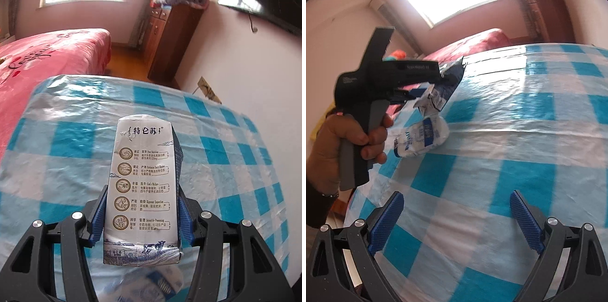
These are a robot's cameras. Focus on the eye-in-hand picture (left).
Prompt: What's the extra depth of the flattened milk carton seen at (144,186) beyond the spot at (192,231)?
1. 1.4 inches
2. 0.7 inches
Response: 1.

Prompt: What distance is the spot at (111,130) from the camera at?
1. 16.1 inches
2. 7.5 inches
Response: 2.

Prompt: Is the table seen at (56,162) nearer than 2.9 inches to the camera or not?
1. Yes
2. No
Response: 2.

